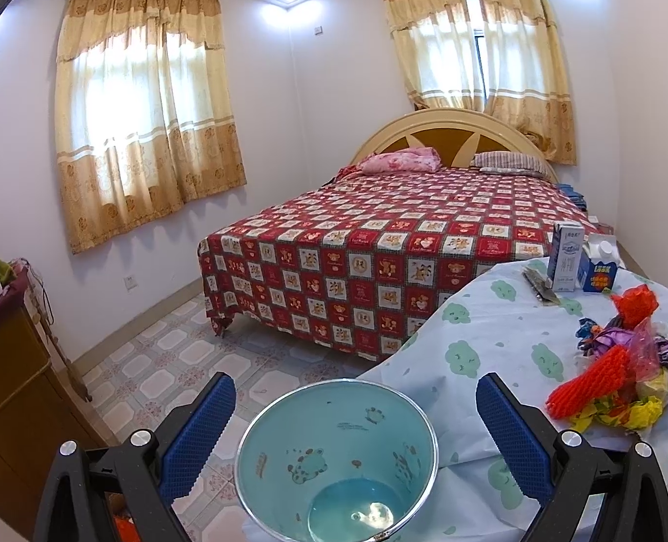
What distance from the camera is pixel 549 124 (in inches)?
70.35

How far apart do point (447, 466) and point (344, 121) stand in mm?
3075

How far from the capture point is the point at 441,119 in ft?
7.51

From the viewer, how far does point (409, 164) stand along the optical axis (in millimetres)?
2191

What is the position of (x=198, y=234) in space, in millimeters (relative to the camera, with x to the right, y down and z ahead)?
(-1061, -299, 2180)

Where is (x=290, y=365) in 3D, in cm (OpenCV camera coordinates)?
(-19.9, 42.3, 129.9)

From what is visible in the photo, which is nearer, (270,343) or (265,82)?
(270,343)

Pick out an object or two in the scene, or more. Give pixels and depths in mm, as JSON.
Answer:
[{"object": "shorter blue carton", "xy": [597, 269], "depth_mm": 403}, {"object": "red checked bed", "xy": [379, 244], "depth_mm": 858}, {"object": "pale turquoise plastic bin", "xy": [336, 464], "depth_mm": 413}]

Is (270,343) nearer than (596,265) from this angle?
No

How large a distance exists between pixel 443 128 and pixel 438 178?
788mm

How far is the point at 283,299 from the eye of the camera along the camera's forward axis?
3.896 feet

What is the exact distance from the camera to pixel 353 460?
0.41 m

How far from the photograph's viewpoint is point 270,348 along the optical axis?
4.720 ft

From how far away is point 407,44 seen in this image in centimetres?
211.4

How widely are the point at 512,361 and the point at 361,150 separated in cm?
278.3

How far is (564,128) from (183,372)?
3166 mm

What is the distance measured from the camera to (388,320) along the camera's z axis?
0.95 meters

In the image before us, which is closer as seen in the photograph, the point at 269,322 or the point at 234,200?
the point at 269,322
